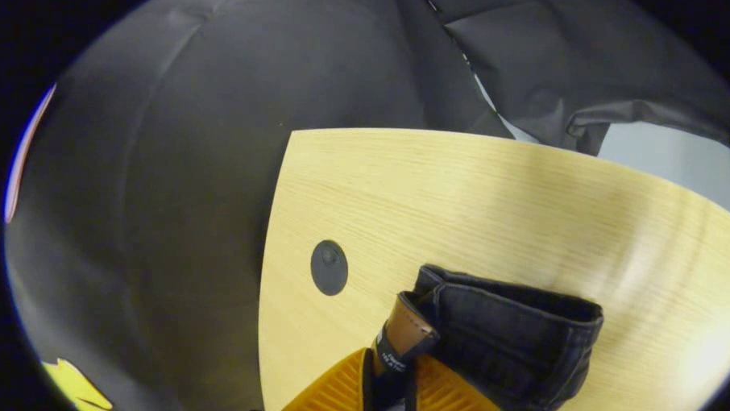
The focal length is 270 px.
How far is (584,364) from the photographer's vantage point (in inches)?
2.70

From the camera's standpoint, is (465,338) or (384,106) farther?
(384,106)

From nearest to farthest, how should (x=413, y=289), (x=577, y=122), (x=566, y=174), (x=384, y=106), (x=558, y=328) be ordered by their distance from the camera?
(x=558, y=328) < (x=566, y=174) < (x=413, y=289) < (x=384, y=106) < (x=577, y=122)

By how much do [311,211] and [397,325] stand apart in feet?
0.60

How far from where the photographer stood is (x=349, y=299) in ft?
0.69

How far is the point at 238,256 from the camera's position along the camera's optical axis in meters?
0.30

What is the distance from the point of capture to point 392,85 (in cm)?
37.3

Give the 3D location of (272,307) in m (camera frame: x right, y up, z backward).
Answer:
(-0.124, -0.146, -0.303)

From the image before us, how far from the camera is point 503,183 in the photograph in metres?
0.14

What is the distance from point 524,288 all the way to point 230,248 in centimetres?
31.3

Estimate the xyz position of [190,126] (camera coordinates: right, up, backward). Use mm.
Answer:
(-198, 110, -237)

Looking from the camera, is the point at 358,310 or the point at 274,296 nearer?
the point at 358,310

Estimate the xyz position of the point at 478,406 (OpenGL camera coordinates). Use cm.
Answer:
(4.0, -8.0, -6.0)

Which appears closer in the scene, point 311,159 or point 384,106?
point 311,159

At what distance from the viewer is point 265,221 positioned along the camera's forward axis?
1.082ft

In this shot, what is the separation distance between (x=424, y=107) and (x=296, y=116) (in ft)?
0.82

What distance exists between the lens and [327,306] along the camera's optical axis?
0.745 feet

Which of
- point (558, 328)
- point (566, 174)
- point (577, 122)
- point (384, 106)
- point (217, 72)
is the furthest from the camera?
point (577, 122)

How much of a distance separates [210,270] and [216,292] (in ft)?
0.12

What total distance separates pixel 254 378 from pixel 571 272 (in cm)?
47.0

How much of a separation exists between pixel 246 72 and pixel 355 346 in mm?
363

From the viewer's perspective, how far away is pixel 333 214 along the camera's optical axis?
0.24 m

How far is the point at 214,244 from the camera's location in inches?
10.94
